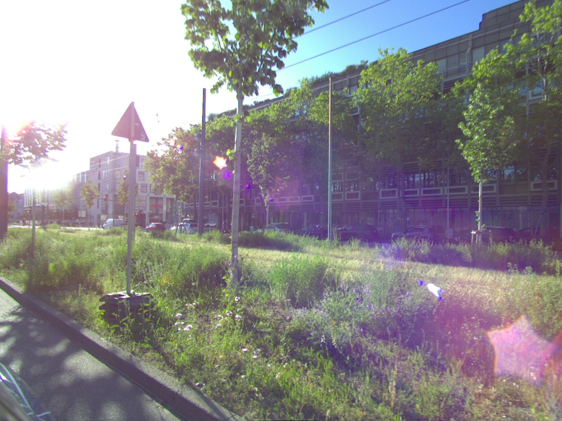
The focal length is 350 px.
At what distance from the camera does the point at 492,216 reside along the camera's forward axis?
40.5 m

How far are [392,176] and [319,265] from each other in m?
27.5

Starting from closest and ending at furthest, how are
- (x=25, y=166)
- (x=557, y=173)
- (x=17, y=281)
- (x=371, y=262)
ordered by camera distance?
1. (x=17, y=281)
2. (x=371, y=262)
3. (x=25, y=166)
4. (x=557, y=173)

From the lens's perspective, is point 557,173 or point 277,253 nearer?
point 277,253

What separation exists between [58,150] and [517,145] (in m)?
15.7

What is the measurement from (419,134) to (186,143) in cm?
3095

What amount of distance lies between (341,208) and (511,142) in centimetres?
3436

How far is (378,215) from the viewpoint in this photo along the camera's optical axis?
42.5 metres

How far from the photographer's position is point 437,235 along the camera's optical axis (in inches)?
1125

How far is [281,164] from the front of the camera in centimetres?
2006

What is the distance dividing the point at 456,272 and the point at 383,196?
3415 centimetres

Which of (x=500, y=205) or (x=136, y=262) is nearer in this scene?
(x=136, y=262)

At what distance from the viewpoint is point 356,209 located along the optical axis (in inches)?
1714

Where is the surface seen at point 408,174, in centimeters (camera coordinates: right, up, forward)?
(1470, 407, 3989)

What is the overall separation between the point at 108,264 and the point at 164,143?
52.6 m

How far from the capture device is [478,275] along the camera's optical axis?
7670mm

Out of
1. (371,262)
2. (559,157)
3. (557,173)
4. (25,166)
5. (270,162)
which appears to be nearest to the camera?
(371,262)

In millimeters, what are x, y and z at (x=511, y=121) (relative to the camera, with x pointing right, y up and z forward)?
(8059, 3031, 11941)

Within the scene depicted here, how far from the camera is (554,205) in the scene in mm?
30225

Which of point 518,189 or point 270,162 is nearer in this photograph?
point 270,162

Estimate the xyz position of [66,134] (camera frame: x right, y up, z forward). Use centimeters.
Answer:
(-757, 261, 1266)

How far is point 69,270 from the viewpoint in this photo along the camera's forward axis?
23.9ft

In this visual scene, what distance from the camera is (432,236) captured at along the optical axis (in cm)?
2828
